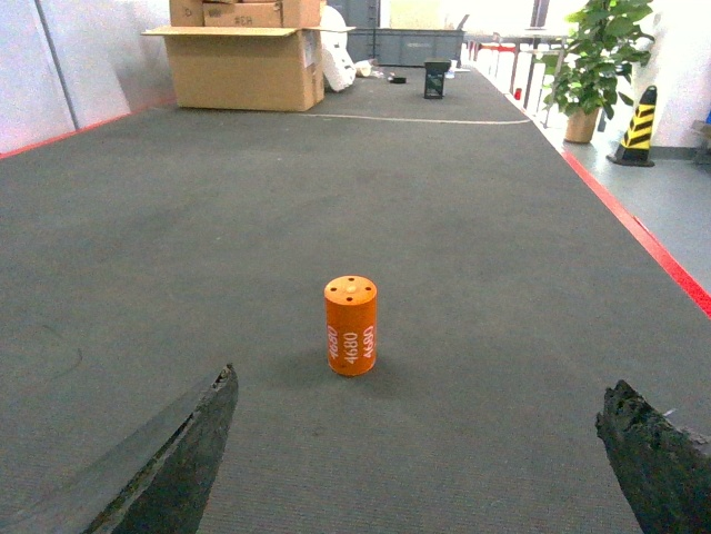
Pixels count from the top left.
measured depth of the point at (531,357) - 41.4cm.
nearer the camera, the point at (309,56) or the point at (60,89) - The point at (60,89).
the point at (51,305) camera range - 48.2cm.
the point at (452,496) depth from viewpoint - 29.3cm.
distance from camera to the point at (448,312) - 47.7cm.
